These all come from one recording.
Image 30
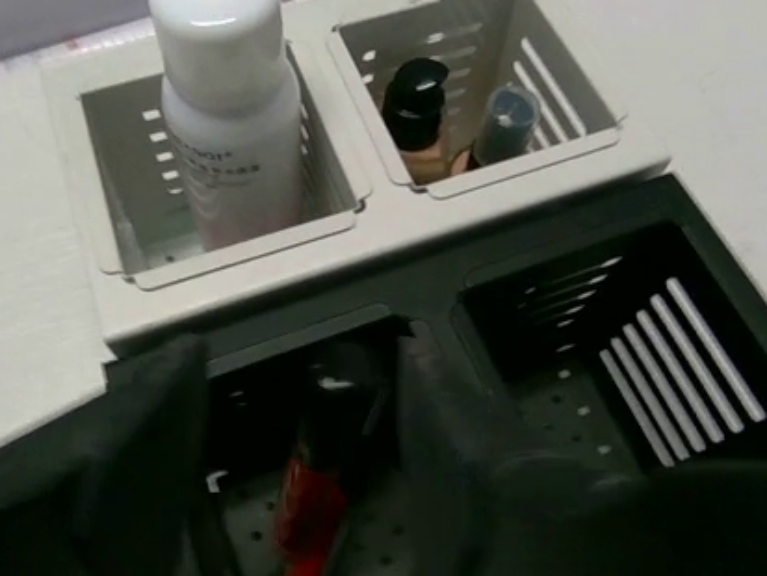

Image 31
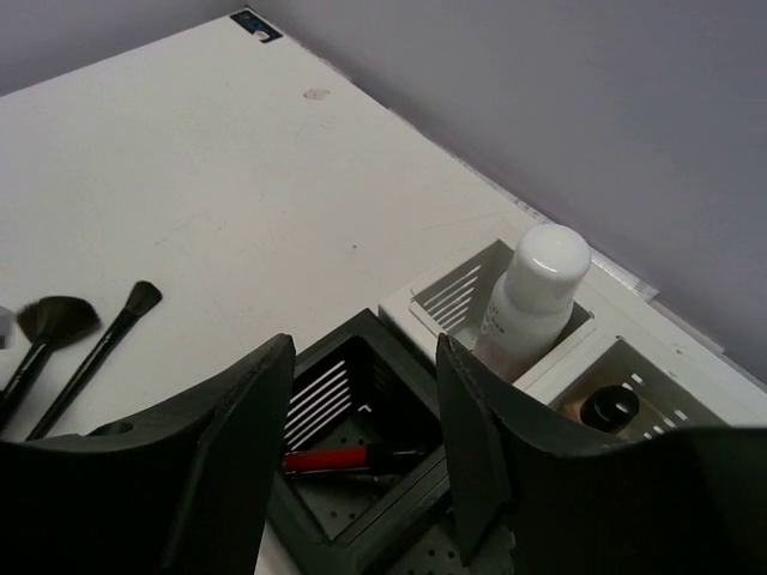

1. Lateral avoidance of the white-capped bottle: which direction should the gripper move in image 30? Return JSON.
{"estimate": "right"}
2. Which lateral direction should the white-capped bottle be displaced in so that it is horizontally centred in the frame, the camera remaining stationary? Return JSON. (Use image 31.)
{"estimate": "left"}
